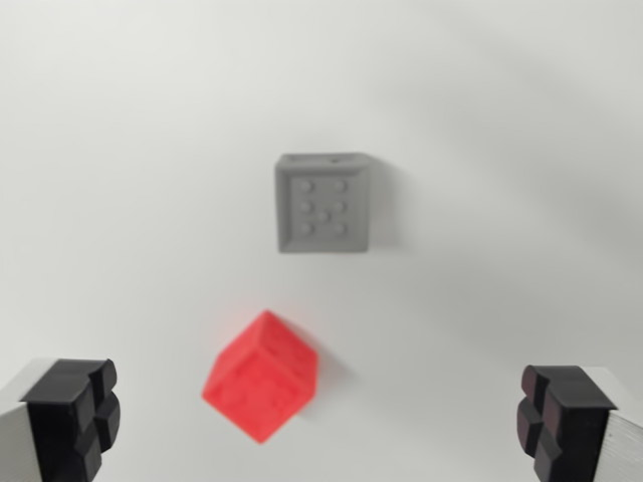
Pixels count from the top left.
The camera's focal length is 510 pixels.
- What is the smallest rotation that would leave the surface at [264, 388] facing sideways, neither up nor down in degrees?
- 86°.
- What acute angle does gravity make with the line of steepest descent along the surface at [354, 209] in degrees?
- 84°.
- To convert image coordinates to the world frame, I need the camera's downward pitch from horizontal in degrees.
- 74°.
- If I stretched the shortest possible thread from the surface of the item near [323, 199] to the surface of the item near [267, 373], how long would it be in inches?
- 2.5 in.
